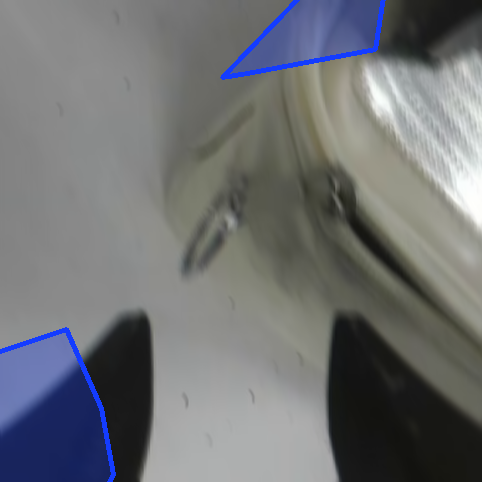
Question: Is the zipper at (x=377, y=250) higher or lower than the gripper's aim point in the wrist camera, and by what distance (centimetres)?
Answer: Up: 1.6 cm.

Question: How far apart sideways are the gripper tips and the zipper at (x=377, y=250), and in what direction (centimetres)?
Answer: Right: 3.0 cm.

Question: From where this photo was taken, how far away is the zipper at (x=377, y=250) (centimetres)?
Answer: 13.6 cm.

